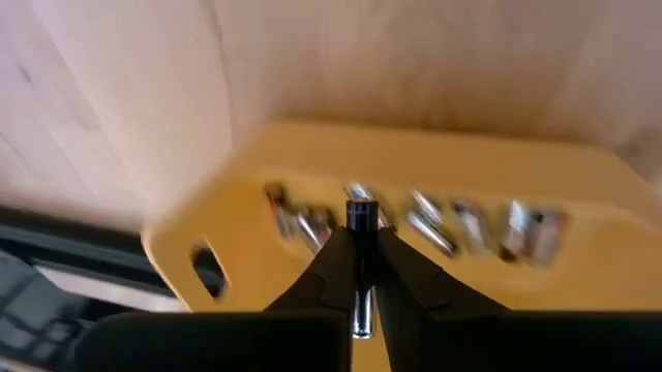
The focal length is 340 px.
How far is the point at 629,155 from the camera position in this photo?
0.479ft

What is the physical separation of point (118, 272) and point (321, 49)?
0.968 feet

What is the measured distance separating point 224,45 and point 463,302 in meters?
0.14

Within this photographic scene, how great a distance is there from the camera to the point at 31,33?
166mm

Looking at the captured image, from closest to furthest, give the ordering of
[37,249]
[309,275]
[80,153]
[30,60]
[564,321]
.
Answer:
1. [564,321]
2. [309,275]
3. [30,60]
4. [80,153]
5. [37,249]

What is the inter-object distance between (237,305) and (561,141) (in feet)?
0.59

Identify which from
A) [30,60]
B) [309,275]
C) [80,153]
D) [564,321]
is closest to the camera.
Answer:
[564,321]

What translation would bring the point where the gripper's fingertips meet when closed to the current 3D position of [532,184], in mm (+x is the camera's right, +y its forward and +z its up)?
(61, 9, 21)

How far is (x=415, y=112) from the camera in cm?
15.3

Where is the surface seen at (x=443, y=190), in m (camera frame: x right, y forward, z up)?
(0.038, 0.117, 0.000)

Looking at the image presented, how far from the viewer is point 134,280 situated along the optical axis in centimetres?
31.4

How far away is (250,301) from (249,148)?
0.10 metres

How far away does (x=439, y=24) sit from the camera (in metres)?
0.13

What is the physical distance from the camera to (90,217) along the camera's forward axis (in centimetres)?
28.1

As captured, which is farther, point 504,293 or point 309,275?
point 504,293

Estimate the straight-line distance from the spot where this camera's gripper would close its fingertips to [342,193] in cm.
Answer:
8.2

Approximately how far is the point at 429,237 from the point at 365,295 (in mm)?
106

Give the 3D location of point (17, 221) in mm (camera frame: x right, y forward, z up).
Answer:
(-290, 303, -29)

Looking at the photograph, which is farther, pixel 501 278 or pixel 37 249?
pixel 37 249

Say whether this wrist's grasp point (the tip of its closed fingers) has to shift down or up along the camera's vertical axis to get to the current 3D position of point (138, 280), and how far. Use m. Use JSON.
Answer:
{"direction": "down", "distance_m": 0.067}

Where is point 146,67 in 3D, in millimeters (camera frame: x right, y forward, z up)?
(-93, 166, 61)

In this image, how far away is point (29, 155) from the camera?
0.779 ft

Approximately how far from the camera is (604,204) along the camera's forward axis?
11.1cm

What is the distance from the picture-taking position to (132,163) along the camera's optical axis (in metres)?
0.22

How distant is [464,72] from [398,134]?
0.120 ft

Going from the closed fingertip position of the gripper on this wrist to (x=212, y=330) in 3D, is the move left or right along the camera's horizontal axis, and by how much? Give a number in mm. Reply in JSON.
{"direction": "left", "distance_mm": 23}

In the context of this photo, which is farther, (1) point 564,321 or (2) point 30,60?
(2) point 30,60
